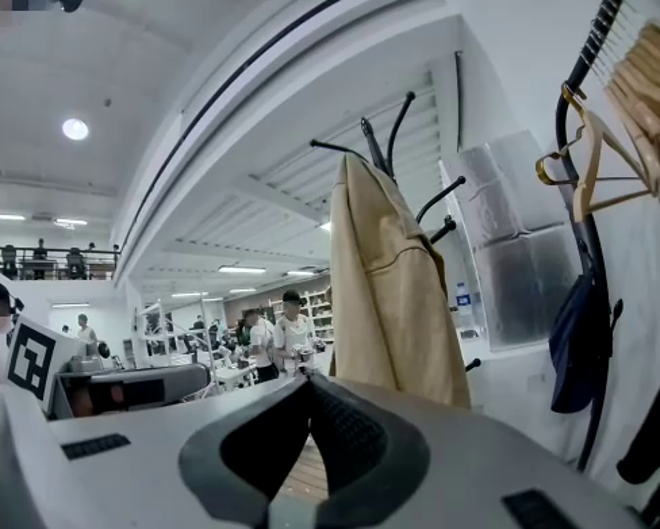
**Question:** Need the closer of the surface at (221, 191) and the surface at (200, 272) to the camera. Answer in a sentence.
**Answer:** From the camera's viewpoint, the closer of the surface at (221, 191) and the surface at (200, 272) is the surface at (221, 191).

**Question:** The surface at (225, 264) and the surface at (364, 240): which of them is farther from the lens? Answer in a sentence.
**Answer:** In terms of distance to the camera, between the surface at (225, 264) and the surface at (364, 240) the larger belongs to the surface at (225, 264).

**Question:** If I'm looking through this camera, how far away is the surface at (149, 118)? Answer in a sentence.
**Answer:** From the viewpoint of this photo, the surface at (149, 118) is 2.40 m away.

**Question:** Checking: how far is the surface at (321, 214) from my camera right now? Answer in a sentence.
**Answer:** Measured from the camera, the surface at (321, 214) is 2.98 m away.

